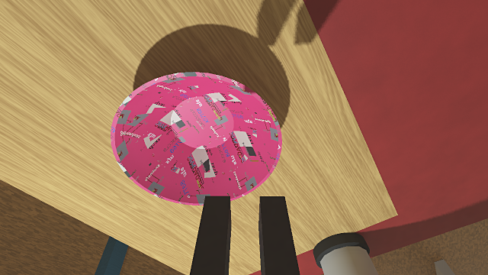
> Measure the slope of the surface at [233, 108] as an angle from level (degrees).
46
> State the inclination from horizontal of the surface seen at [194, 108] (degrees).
0
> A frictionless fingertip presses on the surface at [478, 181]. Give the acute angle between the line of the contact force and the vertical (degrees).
0
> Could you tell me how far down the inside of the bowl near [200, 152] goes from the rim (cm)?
4.3
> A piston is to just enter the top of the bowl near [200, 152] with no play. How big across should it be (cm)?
13.6
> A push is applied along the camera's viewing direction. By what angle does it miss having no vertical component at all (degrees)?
54
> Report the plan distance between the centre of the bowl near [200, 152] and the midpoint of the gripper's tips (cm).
4.3
